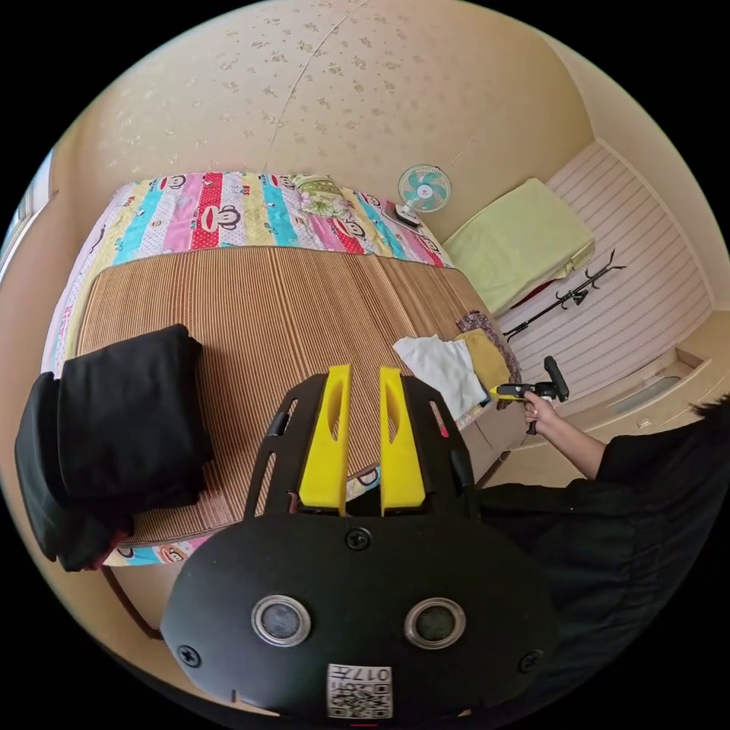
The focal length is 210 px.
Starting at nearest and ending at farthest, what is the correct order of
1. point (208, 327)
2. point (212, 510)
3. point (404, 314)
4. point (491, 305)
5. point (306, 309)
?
point (212, 510) → point (208, 327) → point (306, 309) → point (404, 314) → point (491, 305)

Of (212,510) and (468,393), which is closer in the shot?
(212,510)

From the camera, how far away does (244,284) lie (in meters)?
0.595

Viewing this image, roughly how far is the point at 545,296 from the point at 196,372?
2958 millimetres

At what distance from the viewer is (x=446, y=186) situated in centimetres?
110.3

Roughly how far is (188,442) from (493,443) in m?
2.222

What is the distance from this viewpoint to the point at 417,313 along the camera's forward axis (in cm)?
92.6

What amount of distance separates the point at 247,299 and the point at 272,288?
96mm

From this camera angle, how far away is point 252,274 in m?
0.622

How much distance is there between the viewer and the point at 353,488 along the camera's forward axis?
501 millimetres

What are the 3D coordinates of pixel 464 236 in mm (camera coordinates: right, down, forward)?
(1062, -1509, 1984)

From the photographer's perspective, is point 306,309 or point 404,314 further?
point 404,314

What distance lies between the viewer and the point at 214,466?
39.0 centimetres

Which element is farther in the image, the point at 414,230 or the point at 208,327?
the point at 414,230

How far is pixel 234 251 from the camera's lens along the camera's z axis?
62.1 centimetres

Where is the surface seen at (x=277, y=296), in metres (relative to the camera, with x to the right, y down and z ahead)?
(-0.300, -0.243, 0.633)

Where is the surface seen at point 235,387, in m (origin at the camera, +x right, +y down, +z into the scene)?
(-0.339, 0.038, 0.479)

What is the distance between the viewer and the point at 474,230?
6.178 ft

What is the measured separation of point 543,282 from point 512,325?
27.68 inches

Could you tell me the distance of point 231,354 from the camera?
0.501 meters

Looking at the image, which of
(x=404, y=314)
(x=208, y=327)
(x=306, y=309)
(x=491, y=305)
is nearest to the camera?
(x=208, y=327)

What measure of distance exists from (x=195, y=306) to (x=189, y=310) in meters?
0.023

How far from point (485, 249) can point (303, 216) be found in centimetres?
193.7
